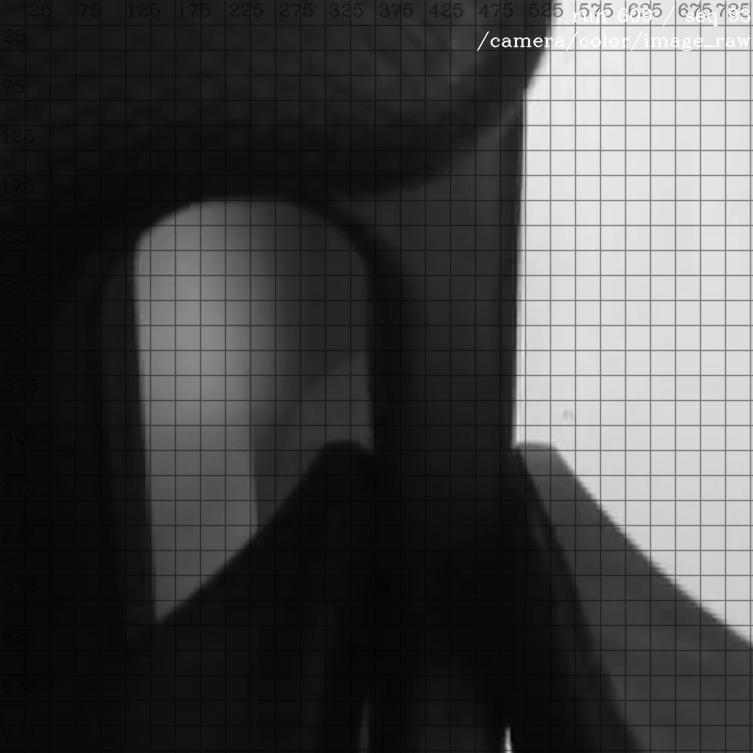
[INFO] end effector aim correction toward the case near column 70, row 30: left: 2.8 cm; up: 6.4 cm
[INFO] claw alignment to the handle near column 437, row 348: left: 0.0 cm; up: 3.3 cm
